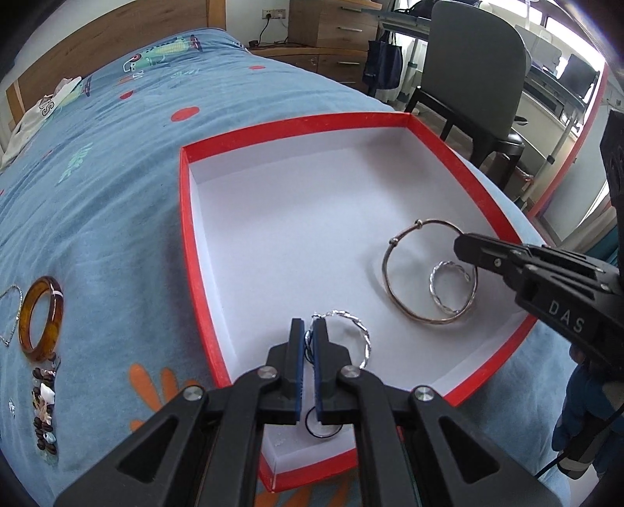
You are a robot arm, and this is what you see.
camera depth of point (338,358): 8.6 centimeters
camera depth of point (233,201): 16.6 centimeters
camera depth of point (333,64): 114.9 centimeters
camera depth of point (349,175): 18.6 centimeters
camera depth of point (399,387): 11.2 centimeters
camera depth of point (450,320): 12.9 centimeters
